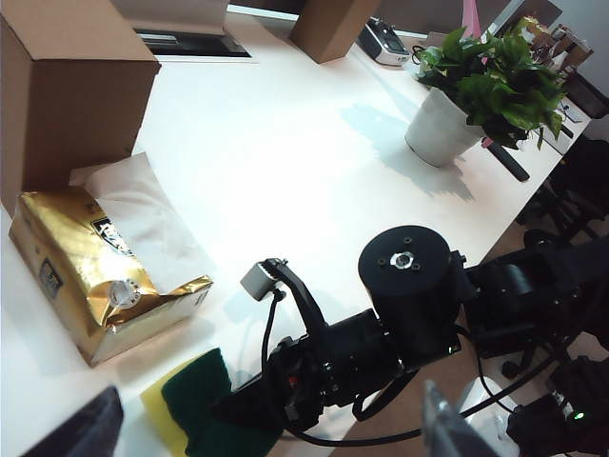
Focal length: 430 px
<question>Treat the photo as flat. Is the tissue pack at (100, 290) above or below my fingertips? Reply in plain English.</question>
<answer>In the photo, the tissue pack at (100, 290) is above the fingertips.</answer>
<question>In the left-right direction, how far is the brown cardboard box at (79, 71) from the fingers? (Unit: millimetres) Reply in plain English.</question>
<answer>150mm to the left.</answer>
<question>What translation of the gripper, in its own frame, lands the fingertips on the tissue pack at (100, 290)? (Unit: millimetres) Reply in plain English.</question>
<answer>It's 147mm to the left, 113mm down and 189mm forward.</answer>
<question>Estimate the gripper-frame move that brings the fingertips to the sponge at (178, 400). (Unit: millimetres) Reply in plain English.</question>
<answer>In the gripper's frame, the offset from the fingertips to the sponge at (178, 400) is 93mm to the left, 190mm down and 157mm forward.</answer>
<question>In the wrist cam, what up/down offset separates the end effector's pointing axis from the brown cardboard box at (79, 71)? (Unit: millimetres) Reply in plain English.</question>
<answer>Roughly 31mm up.</answer>
